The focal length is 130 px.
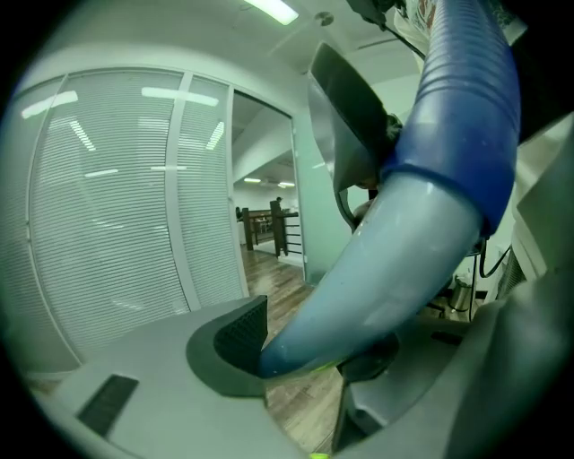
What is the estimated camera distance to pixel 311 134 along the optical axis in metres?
1.461

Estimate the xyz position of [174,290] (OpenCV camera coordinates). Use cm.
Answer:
(-86.0, 45.3, 76.7)

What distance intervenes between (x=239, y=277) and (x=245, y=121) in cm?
377.7

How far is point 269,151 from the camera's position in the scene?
8.845ft

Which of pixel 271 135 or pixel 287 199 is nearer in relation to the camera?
pixel 271 135

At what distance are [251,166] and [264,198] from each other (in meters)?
1.400

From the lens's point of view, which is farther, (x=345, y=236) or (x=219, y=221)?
(x=345, y=236)

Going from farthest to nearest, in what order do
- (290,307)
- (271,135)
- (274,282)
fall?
(271,135), (274,282), (290,307)

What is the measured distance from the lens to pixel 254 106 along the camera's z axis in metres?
2.388

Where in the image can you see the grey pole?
(386, 260)

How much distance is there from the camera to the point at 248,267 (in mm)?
2753

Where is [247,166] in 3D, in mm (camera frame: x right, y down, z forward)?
(-1188, -1737, 3391)

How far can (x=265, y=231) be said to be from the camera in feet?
15.493

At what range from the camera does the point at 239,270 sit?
115.3 centimetres

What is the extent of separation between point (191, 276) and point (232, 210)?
63.2 centimetres

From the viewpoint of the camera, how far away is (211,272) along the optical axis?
3.226ft

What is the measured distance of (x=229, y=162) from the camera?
1045 millimetres

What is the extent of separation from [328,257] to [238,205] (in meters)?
3.615
